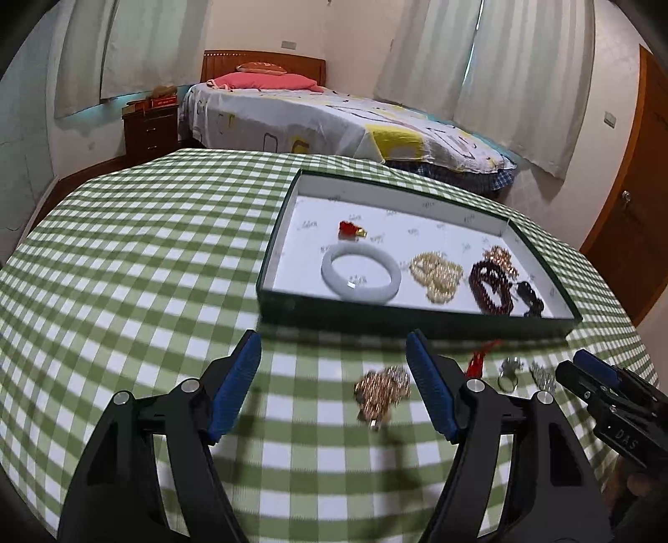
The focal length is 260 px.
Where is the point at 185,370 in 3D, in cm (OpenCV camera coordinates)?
(-9.0, 6.1, 12.9)

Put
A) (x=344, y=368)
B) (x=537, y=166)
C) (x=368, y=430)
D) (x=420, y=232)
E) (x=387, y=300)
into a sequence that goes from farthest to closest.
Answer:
(x=537, y=166) > (x=420, y=232) > (x=387, y=300) > (x=344, y=368) > (x=368, y=430)

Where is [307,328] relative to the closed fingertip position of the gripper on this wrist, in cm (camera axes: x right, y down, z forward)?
(-1.8, 0.5, 4.1)

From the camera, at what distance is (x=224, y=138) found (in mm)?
1076

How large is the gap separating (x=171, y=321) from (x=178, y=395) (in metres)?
0.107

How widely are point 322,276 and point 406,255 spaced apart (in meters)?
0.099

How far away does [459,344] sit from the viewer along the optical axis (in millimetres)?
181

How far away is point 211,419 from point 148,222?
25.4cm

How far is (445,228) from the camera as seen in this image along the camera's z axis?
1.061ft

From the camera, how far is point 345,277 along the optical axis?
0.215 meters

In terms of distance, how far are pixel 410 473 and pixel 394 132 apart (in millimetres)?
652

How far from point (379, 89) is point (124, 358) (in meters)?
2.405

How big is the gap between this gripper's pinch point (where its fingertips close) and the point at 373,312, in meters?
0.035

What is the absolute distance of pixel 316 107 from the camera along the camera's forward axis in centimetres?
59.6

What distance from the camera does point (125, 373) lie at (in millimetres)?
112

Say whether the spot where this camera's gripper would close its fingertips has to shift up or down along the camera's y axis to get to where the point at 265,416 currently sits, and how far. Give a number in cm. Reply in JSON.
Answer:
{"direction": "down", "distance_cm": 4.5}

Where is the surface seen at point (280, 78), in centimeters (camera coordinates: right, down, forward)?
(-43.6, -155.8, 164.1)

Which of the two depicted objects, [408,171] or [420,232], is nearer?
[420,232]

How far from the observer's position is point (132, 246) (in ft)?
0.642

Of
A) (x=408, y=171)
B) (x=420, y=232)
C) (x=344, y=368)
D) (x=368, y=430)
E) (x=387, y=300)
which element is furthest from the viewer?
(x=408, y=171)

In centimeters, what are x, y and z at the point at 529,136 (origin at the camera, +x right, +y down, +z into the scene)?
(124.3, -84.4, 111.3)

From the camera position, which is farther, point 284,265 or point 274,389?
point 284,265

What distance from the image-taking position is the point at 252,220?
25.9 centimetres

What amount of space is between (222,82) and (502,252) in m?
2.132

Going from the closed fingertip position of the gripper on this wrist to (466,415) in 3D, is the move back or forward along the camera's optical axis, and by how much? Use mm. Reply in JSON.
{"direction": "back", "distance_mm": 68}

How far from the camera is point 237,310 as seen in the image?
0.172 metres

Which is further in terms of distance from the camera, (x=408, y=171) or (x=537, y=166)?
(x=537, y=166)
